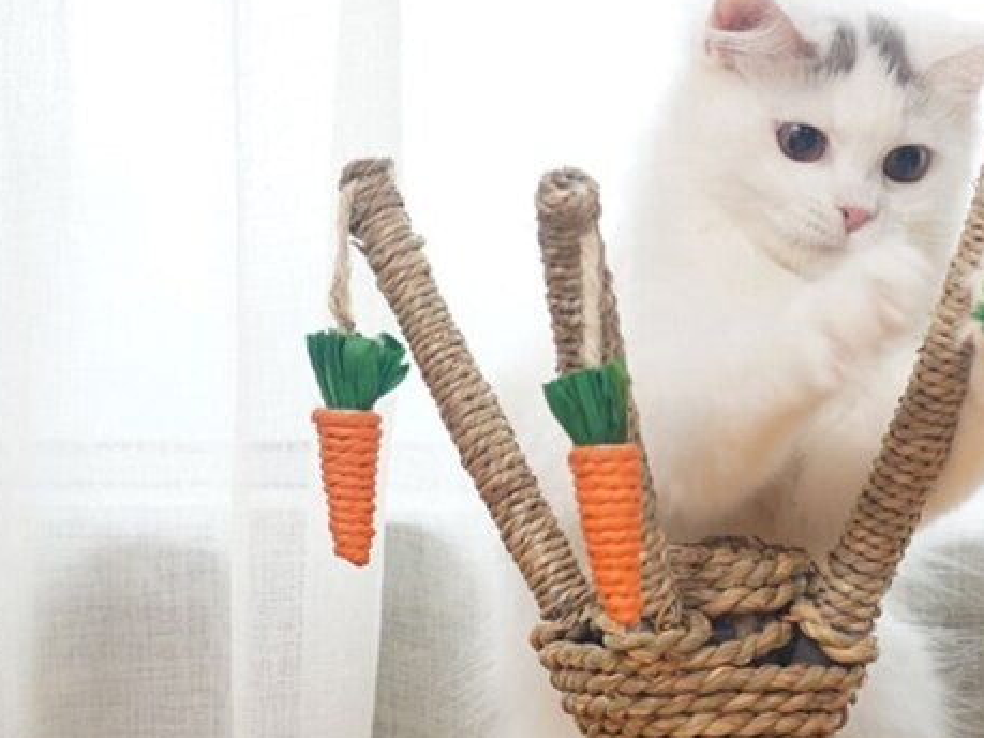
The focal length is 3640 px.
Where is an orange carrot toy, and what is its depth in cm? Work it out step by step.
Position in the image: (605, 481)
Edges: (588, 367), (629, 625)
Span in pixels = sqrt((629 - 588)**2 + (625 - 367)**2) = 261 px
True span ~ 8.4 cm
Distance from the camera = focal length * true span / span in pixels = 3640 * 8.4 / 261 = 117.1 cm
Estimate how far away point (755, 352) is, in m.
1.214
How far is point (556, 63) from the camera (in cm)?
141.6
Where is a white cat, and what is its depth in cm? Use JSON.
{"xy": [783, 458], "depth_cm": 126.1}
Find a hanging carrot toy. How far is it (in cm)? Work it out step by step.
Position in the image: (352, 408)
Edges: (344, 194), (352, 563)
Span in pixels = sqrt((352 - 344)**2 + (563 - 194)**2) = 369 px
True span ~ 12.4 cm
Distance from the camera = focal length * true span / span in pixels = 3640 * 12.4 / 369 = 122.3 cm
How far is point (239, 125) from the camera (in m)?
1.382
